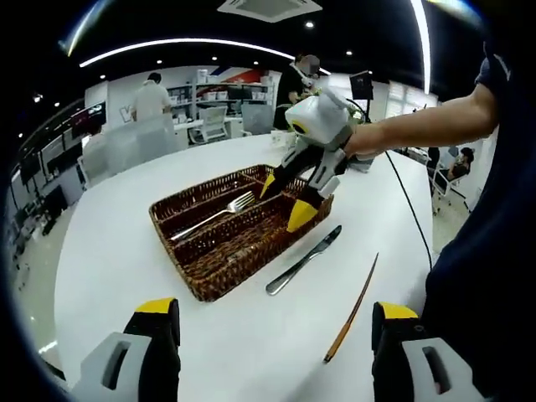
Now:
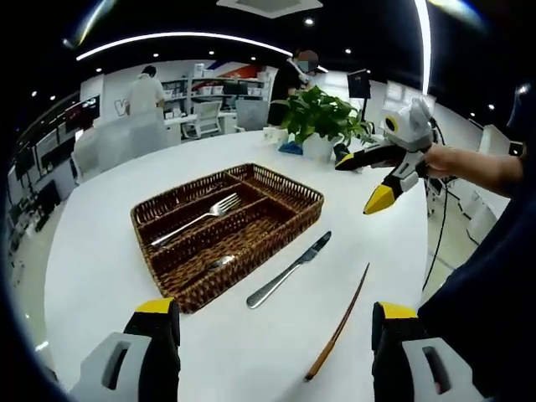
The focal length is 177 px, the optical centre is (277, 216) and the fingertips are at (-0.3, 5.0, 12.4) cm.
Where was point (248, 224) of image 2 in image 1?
[264, 219]
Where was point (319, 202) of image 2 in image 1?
[329, 198]
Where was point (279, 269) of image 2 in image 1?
[295, 259]
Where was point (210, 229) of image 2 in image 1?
[229, 223]
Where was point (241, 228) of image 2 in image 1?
[258, 223]
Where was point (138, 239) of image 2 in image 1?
[158, 233]
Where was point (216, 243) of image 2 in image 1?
[235, 236]
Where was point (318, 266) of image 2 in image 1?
[331, 255]
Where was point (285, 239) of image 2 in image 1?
[299, 232]
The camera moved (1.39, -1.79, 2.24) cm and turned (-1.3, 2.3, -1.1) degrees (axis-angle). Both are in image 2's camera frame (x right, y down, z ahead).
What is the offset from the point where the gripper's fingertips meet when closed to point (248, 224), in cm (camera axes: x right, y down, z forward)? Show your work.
Same point in image 1: (264, 219)
Lens distortion: small
Corrected for the turn = (264, 219) rotated by (1.3, -2.3, 1.1) degrees = (257, 215)
Disparity in x = 257 - 248 = 9 px, too small to triangulate
Estimated depth ~ 33.7 cm
Right of the camera ~ -5.7 cm
Down from the camera ~ 1.5 cm
From the fingertips = (right, down, depth) - fingertips = (-5.7, 1.5, 33.7) - (-0.3, 5.0, 12.4) = (-5.4, -3.5, 21.3) cm
Is that point where the fingertips would close? no
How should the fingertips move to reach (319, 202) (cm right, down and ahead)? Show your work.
Same point in image 1: (329, 198)
Lens distortion: small
Corrected for the turn = (329, 198) rotated by (1.3, -2.3, 1.1) degrees = (322, 195)
Disparity in y = 195 - 202 = -7 px, too small to triangulate
Estimated depth ~ 35.0 cm
Right of the camera ~ 8.4 cm
Down from the camera ~ -2.9 cm
From the fingertips = (right, down, depth) - fingertips = (8.4, -2.9, 35.0) - (-0.3, 5.0, 12.4) = (8.7, -7.9, 22.6) cm
Is that point where the fingertips would close? no
